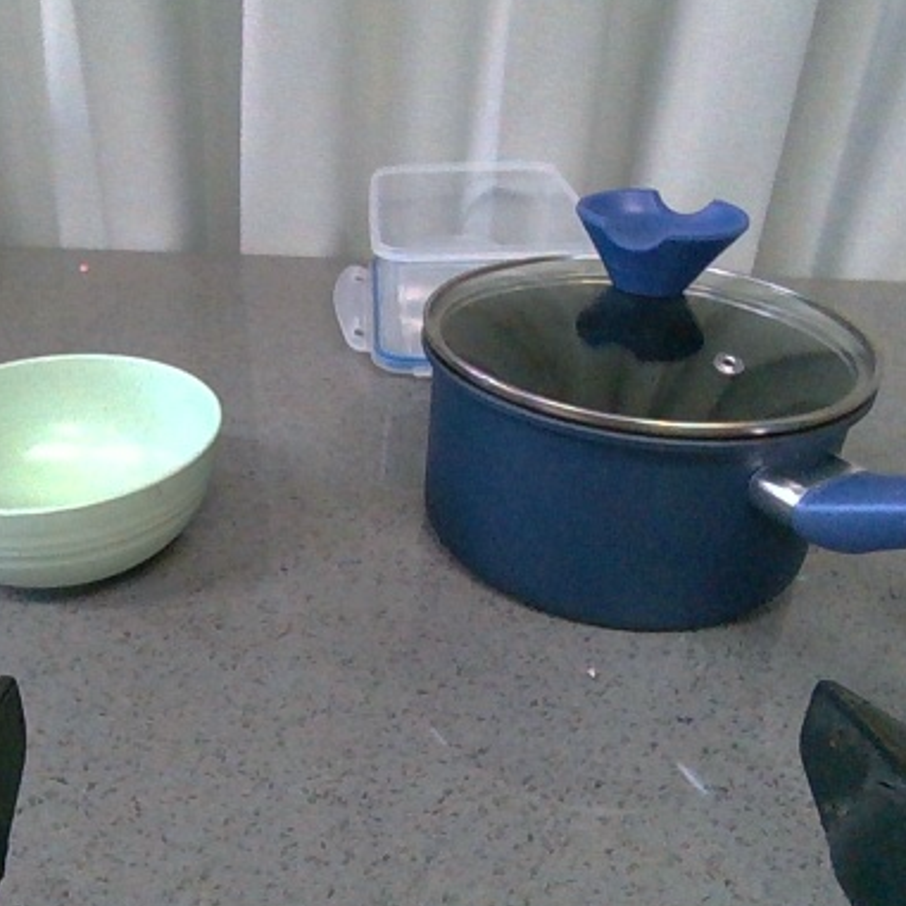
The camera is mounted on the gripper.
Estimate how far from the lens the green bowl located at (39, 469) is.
~41.5 cm
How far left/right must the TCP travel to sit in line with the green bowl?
left: 13.1 cm
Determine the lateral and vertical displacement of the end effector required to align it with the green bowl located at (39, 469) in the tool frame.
left: 13.1 cm, down: 13.0 cm
